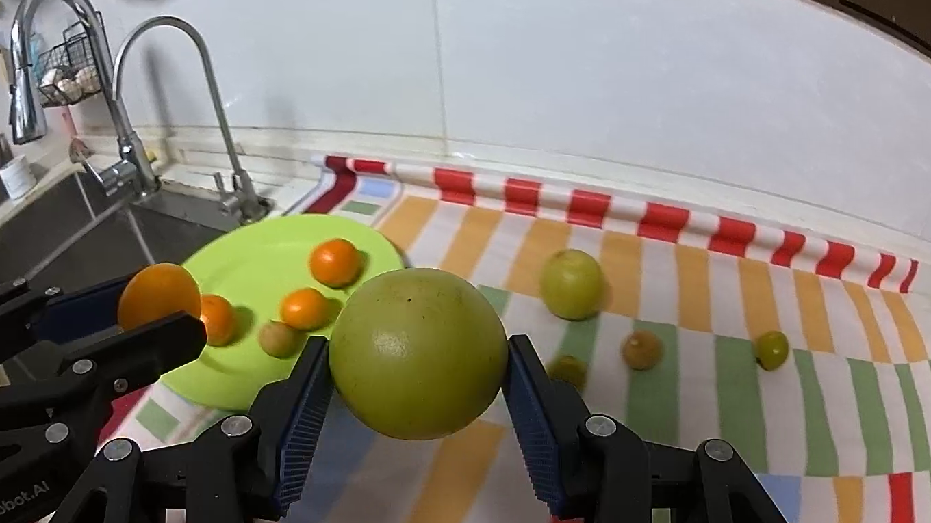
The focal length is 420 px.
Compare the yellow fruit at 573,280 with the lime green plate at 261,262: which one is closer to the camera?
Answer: It's the yellow fruit.
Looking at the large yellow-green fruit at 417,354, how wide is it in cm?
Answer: Something like 4.6 centimetres.
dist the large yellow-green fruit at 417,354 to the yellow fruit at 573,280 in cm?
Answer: Looks like 21.0 centimetres.
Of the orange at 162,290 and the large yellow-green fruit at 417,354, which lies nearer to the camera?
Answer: Should be the large yellow-green fruit.
